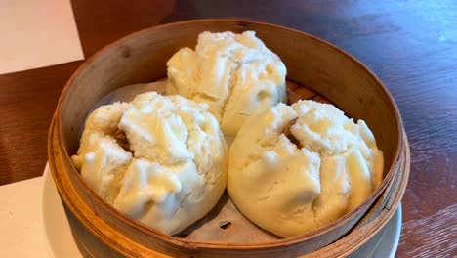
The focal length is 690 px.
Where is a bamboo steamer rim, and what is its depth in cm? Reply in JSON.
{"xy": [220, 244], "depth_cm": 29.7}
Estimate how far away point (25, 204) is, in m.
0.404
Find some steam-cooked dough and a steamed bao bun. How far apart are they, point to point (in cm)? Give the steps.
Steam-cooked dough: pixel (302, 167), depth ≈ 33.6 cm
Steamed bao bun: pixel (154, 158), depth ≈ 33.7 cm
Difference across the image ≈ 7.2 cm
Depth difference = 33.7 - 33.6 = 0.1 cm
Distance = √(difference across the image² + depth difference²) = √(7.2² + 0.1²) = 7.2 cm
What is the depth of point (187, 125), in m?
0.356
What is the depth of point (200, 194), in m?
0.349
